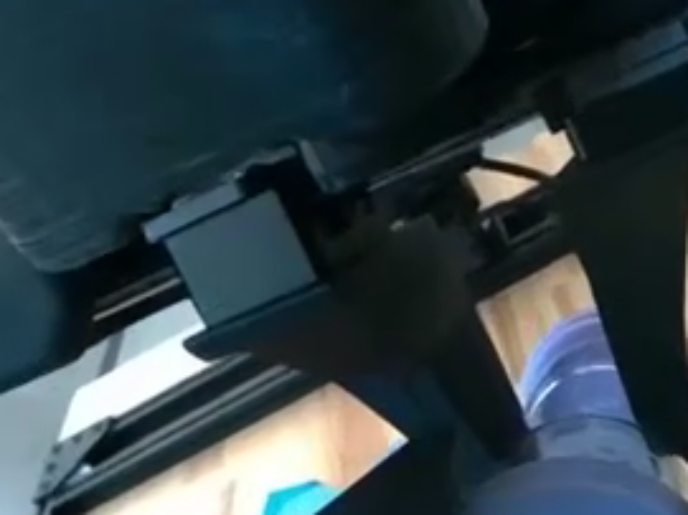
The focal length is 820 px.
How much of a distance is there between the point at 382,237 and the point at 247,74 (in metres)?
0.080

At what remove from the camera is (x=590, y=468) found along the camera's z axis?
0.099 m

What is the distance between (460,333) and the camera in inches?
5.79

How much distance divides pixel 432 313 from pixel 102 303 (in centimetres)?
5.3

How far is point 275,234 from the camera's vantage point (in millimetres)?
129

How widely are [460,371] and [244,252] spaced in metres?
0.040

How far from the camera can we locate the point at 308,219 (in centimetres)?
13.1

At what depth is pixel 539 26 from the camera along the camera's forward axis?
0.394ft

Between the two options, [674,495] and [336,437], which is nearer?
[674,495]

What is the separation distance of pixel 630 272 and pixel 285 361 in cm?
5.6

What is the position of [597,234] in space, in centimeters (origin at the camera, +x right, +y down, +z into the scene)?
(3.8, -0.4, 11.8)

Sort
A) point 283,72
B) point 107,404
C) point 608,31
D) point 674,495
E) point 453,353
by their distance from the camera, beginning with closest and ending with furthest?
point 283,72 < point 674,495 < point 608,31 < point 453,353 < point 107,404

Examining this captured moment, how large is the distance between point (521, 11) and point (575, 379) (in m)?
0.070

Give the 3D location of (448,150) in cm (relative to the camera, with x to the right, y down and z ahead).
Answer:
(1.7, -1.7, 13.4)

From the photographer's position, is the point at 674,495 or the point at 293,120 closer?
the point at 293,120

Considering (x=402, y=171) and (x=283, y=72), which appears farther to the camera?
(x=402, y=171)

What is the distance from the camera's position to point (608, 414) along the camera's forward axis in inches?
5.42

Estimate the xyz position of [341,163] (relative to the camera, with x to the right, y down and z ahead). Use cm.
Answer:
(0.0, -1.4, 12.9)

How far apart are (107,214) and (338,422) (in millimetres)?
497

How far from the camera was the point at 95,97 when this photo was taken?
71 mm

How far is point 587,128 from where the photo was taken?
0.117 metres

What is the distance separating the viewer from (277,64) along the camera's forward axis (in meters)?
0.066

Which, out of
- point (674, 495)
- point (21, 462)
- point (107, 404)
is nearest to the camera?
point (674, 495)
